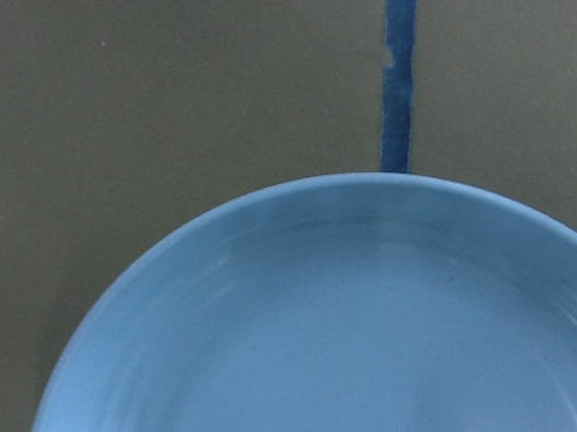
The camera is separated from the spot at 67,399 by 17.1 cm.
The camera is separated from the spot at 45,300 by 20.0 cm.
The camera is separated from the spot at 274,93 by 19.4 cm.
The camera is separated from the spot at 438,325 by 18.1 cm.
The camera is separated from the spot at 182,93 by 19.7 cm.
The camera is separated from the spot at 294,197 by 16.8 cm.
